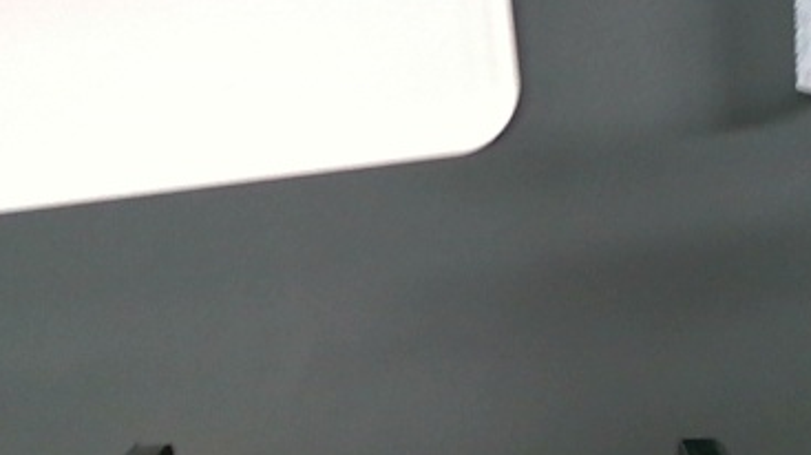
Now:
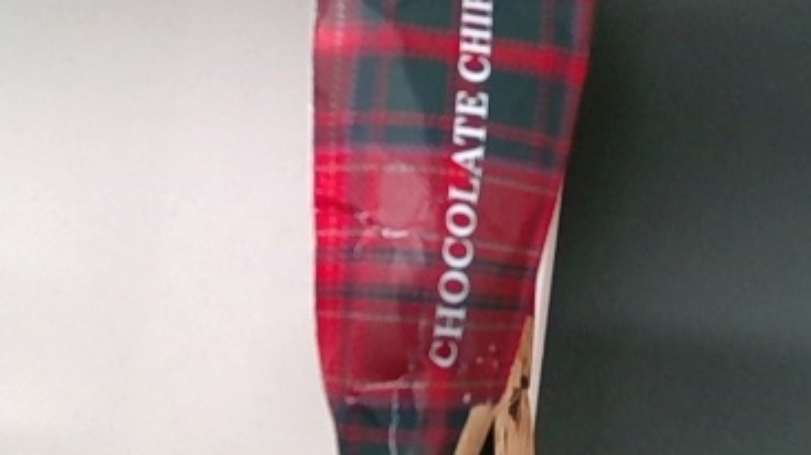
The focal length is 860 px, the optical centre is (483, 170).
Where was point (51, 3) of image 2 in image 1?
out of view
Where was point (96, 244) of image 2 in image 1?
out of view
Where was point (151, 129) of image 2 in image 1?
out of view
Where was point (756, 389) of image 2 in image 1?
out of view
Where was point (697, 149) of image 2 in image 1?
out of view
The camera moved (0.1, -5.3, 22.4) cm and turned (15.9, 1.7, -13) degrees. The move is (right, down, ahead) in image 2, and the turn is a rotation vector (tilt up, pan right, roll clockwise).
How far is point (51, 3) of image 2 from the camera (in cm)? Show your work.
In image 1: out of view, so can't triangulate
Depth by eye: about 25.2 cm
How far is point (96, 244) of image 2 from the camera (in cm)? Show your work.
In image 1: out of view, so can't triangulate
Depth by eye: about 24.8 cm
